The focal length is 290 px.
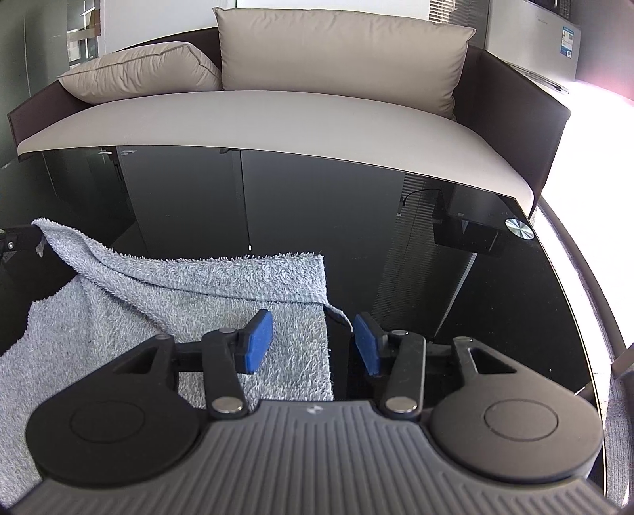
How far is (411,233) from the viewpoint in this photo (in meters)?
0.26

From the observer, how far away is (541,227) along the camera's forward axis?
117.3 cm

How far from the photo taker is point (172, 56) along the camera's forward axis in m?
0.85

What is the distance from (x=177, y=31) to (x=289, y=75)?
0.88 meters

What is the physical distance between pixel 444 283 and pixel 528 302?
0.267 feet

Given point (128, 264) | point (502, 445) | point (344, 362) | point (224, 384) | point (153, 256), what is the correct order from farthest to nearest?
point (153, 256)
point (128, 264)
point (344, 362)
point (224, 384)
point (502, 445)

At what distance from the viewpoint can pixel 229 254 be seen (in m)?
0.22

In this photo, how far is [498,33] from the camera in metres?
0.79

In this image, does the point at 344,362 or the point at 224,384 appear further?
the point at 344,362

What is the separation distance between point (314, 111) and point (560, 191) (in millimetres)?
1402

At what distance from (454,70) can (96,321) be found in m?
1.17

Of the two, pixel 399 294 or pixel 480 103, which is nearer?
pixel 399 294

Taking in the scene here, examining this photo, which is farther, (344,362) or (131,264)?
(131,264)

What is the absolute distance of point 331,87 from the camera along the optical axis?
0.94 m

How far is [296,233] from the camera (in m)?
0.25

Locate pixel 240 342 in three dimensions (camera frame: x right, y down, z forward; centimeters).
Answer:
(-2.6, 3.2, 9.8)

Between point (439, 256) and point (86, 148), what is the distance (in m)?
0.67

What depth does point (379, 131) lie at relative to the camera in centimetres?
61.9

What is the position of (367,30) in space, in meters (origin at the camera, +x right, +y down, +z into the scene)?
(0.182, -0.762, 0.798)

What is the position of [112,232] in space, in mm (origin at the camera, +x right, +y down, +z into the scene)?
(-198, -18, 239)

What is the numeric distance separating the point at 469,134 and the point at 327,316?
2.766 ft

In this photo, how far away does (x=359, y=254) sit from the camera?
23.0 centimetres

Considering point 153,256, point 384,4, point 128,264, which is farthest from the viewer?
point 384,4
